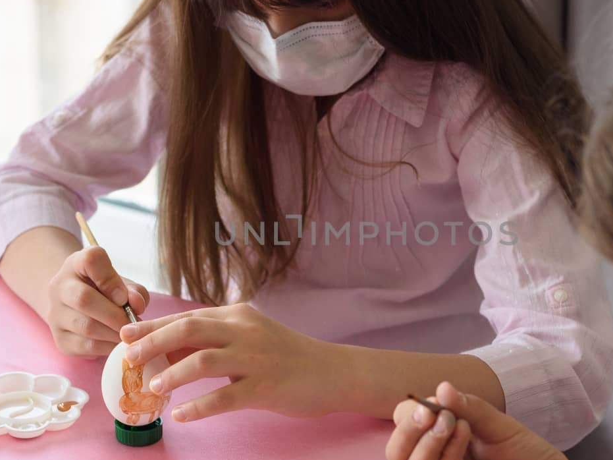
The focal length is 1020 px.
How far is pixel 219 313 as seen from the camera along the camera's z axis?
86cm

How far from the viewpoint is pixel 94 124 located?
1230 mm

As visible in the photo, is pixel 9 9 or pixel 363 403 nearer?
pixel 363 403

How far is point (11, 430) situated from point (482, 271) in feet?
1.58

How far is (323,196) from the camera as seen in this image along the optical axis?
1.18m

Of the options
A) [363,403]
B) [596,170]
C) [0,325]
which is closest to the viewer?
[596,170]

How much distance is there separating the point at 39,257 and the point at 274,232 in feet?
0.84

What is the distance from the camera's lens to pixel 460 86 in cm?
107

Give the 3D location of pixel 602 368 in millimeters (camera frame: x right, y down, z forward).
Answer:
(280, 131, 948)

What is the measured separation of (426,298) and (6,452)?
53 cm

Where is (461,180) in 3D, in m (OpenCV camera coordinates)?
(0.17, -0.05, 1.08)

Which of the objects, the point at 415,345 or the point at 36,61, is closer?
the point at 415,345

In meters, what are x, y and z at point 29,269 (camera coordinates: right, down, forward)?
(-0.29, 0.04, 1.09)

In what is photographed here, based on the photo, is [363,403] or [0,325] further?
[0,325]

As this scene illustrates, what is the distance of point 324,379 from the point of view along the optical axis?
85cm

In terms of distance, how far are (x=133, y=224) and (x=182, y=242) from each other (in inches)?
42.1

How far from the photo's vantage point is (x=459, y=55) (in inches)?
41.0

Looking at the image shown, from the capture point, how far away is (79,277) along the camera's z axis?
959 mm

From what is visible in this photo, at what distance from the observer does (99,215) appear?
2250 mm

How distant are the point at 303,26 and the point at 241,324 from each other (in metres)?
0.31

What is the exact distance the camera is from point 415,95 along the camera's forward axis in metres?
1.08

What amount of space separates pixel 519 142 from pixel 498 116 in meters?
0.04

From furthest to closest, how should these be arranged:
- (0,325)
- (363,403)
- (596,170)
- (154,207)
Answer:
(154,207)
(0,325)
(363,403)
(596,170)
